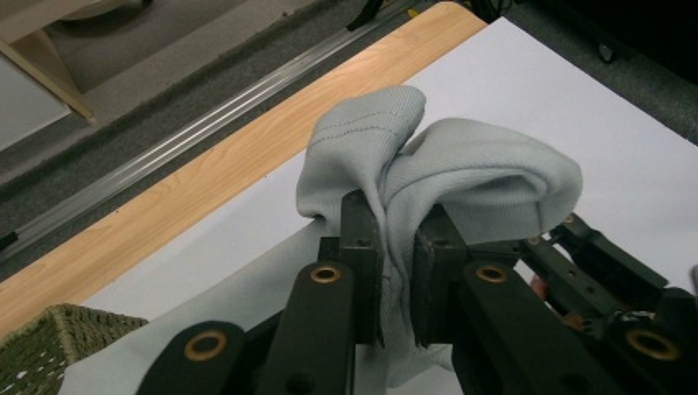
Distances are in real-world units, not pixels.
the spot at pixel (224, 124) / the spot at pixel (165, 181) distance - 81 cm.
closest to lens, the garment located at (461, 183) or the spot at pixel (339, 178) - The garment located at (461, 183).
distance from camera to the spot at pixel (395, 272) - 10 cm.
